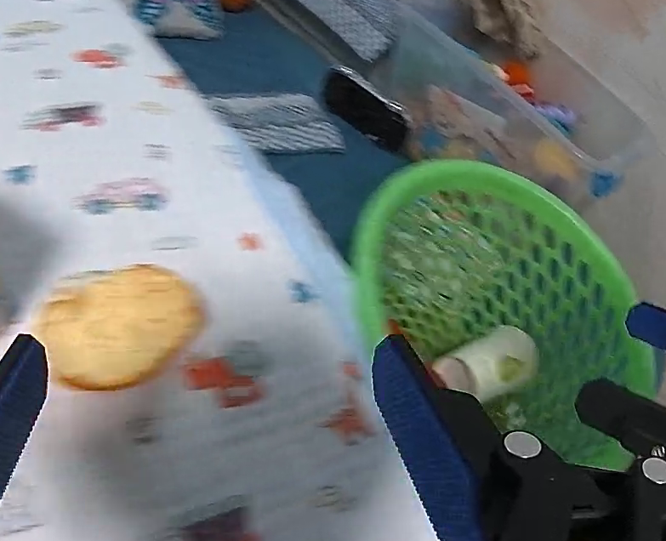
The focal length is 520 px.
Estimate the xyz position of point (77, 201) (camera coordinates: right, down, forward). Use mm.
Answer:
(-148, -39, 278)

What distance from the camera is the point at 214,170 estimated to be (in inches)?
12.89

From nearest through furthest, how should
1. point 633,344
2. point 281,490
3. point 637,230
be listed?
point 281,490, point 633,344, point 637,230

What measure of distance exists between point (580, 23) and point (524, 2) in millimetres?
115

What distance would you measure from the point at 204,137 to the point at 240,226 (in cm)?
8.2

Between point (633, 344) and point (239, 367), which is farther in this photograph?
point (633, 344)

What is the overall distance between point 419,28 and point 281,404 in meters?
0.677

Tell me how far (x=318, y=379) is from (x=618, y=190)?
844 millimetres

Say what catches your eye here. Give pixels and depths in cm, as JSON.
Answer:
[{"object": "tabletop", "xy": [122, 478], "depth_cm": 20.2}]

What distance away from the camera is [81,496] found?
19.0cm

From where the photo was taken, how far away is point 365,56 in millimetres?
925

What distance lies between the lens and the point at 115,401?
0.723ft

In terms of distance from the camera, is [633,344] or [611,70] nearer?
[633,344]

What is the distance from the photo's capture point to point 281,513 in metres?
0.218

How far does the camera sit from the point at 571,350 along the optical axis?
0.442m

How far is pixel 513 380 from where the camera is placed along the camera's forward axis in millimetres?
449

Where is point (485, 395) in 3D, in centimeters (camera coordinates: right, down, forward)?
(13.5, 10.8, 43.5)

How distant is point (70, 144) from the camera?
0.302 metres
